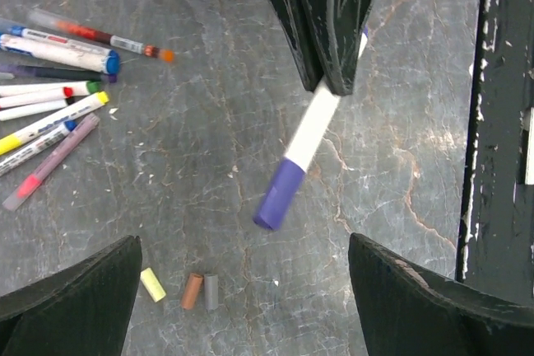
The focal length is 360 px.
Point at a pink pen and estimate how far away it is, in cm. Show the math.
Position in the image: (30, 185)
Edges: (7, 208), (96, 116)
Size in pixels = sqrt((96 - 7)^2 + (208 - 116)^2) = 128 px
Real size ≈ 11.9 cm
Distance = focal length * real size / size in pixels = 360 * 11.9 / 128 = 33.5 cm
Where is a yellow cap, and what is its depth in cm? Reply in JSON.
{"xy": [8, 143], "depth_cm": 32.8}
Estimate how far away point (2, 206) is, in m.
0.337
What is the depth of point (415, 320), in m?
0.088
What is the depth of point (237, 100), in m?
0.331
